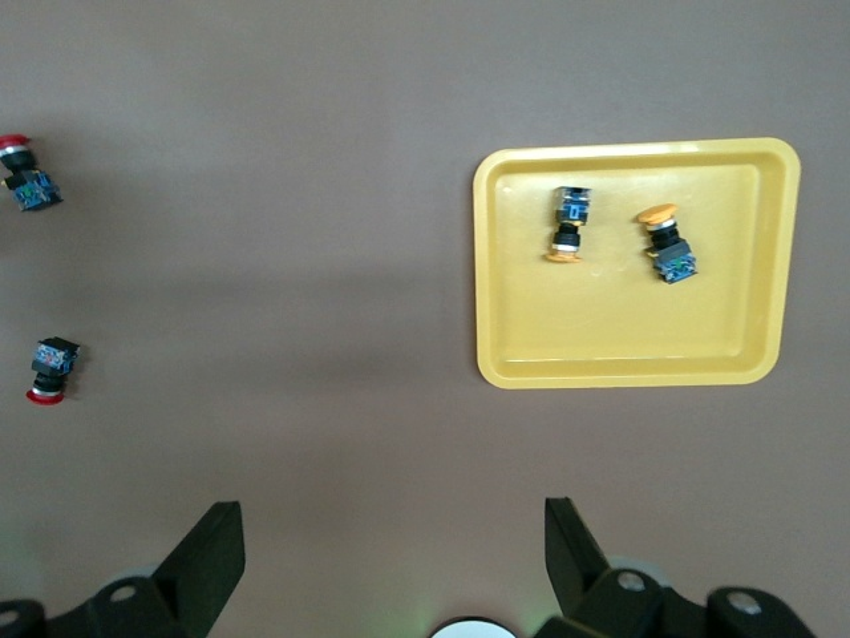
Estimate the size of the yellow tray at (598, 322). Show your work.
True size: about 33.5 cm
Edge pixels: (475, 267), (790, 260)
Size in pixels = sqrt((790 - 475)^2 + (267 - 260)^2) = 315 px
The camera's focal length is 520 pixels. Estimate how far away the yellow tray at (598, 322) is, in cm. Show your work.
Depth = focal length * true size / size in pixels = 520 * 33.5 / 315 = 55.3 cm
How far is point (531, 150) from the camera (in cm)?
53.4
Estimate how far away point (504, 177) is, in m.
0.563
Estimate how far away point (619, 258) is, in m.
0.576
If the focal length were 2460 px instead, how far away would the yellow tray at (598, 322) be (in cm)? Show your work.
Depth = focal length * true size / size in pixels = 2460 * 33.5 / 315 = 261.6 cm
